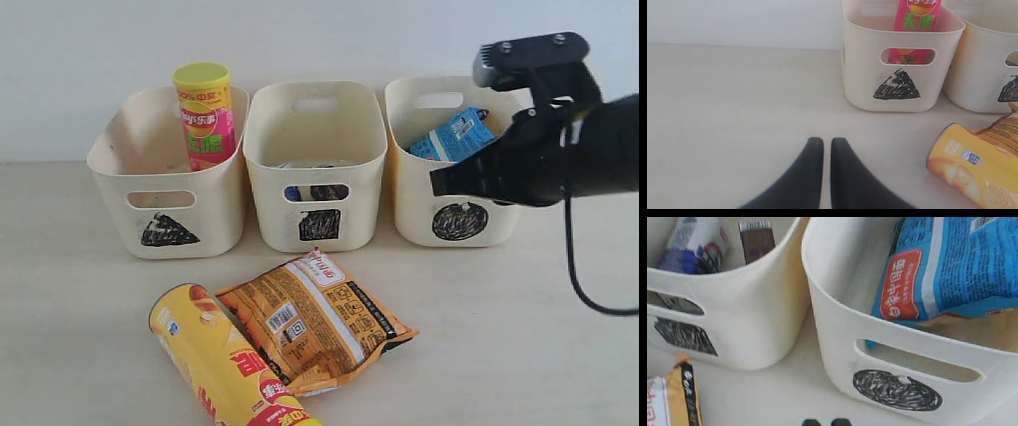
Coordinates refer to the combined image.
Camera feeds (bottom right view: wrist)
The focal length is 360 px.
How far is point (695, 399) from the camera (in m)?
0.31
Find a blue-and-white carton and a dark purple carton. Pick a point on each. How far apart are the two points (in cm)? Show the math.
Blue-and-white carton: at (696, 238), depth: about 36.7 cm
Dark purple carton: at (757, 240), depth: about 34.8 cm
Difference across the image: about 6.5 cm
Depth difference = 36.7 - 34.8 = 1.9 cm
Total distance = sqrt(difference across the image^2 + depth difference^2) = sqrt(6.5^2 + 1.9^2) = 6.8 cm
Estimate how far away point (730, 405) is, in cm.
33.2
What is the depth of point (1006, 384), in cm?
21.9
